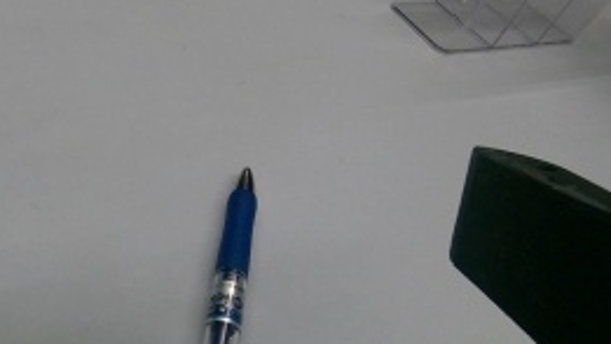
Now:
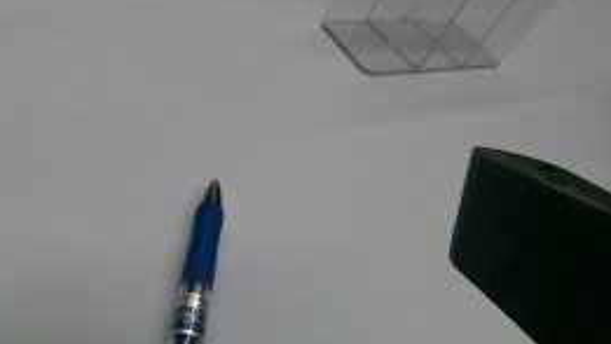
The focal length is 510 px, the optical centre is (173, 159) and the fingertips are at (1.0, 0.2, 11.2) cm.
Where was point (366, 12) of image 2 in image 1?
out of view
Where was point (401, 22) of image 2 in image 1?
[474, 2]
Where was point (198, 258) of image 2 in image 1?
[232, 246]
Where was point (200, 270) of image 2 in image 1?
[234, 258]
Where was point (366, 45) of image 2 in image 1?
[439, 25]
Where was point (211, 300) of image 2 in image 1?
[247, 289]
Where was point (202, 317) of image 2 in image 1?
[238, 304]
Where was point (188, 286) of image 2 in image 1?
[223, 274]
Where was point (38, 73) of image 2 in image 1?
[65, 67]
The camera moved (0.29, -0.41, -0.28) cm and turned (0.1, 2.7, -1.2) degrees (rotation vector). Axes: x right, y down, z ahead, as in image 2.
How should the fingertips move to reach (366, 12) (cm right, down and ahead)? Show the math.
Match in image 1: out of view, so can't triangulate
Estimated depth ≈ 31.7 cm
Right of the camera = (x − centre x) × depth ÷ focal length = (366 − 173) × 31.7 ÷ 510 = 12.0 cm
Down from the camera = (y − centre y) × depth ÷ focal length = (12 − 159) × 31.7 ÷ 510 = -9.1 cm
From the fingertips = (right, down, depth) − fingertips = (12.0, -9.1, 31.7) − (1.0, 0.2, 11.2) = (11.0, -9.3, 20.5) cm
Between the fingers? no
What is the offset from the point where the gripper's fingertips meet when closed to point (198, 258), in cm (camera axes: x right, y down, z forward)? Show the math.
Match in image 1: (232, 246)
Lens distortion: small
Corrected for the turn = (232, 246) rotated by (-0.1, -2.7, 1.2) degrees = (206, 248)
Shift in y = 248 − 258 = -10 px
Pixels from centre = 248 − 159 = 89 px
Depth = (focal length × move down − pixels from centre × move ahead) ÷ shift = (510 × (-0.41) − 89 × (-0.28)) ÷ (-10) = (-209.1 − (-24.92)) ÷ (-10) = -184.18 ÷ (-10) = 18.4 cm
Right of the camera = (x − centre x) × depth ÷ focal length = (198 − 173) × 18.4 ÷ 510 = 0.9 cm
Down from the camera = (y − centre y) × depth ÷ focal length = (258 − 159) × 18.4 ÷ 510 = 3.6 cm
From the fingertips = (right, down, depth) − fingertips = (0.9, 3.6, 18.4) − (1.0, 0.2, 11.2) = (-0.1, 3.4, 7.2) cm
Between the fingers? no
